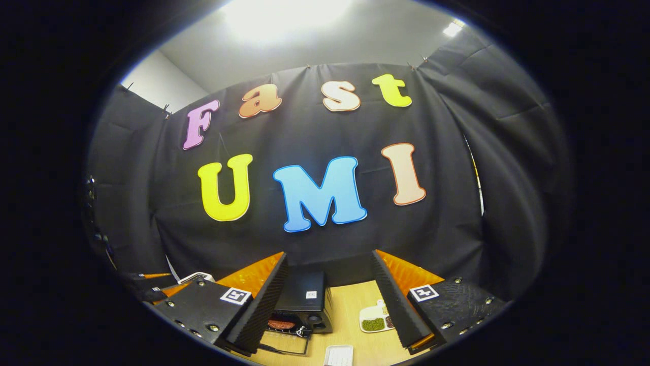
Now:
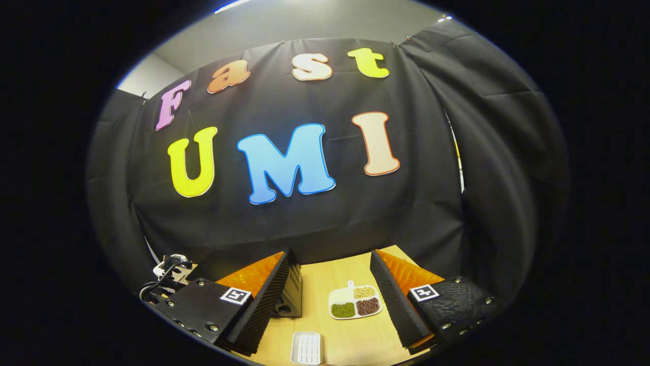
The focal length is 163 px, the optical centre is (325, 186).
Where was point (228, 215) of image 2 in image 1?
[261, 240]
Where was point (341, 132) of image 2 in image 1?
[372, 164]
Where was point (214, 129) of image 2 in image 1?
[249, 157]
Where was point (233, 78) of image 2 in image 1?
[265, 104]
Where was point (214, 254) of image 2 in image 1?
hidden
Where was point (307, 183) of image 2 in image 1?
[341, 213]
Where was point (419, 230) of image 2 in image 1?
[442, 252]
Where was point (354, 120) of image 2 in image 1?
[384, 152]
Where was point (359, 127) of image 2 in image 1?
[388, 159]
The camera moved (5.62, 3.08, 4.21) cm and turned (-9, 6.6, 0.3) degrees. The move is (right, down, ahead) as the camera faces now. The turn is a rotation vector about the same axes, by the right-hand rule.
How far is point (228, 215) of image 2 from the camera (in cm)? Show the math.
Match in image 1: (261, 240)
Lens distortion: too large to triangulate
Estimated depth ≈ 58.1 cm
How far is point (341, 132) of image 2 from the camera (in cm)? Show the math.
Match in image 1: (372, 164)
Lens distortion: too large to triangulate
Estimated depth ≈ 58.5 cm
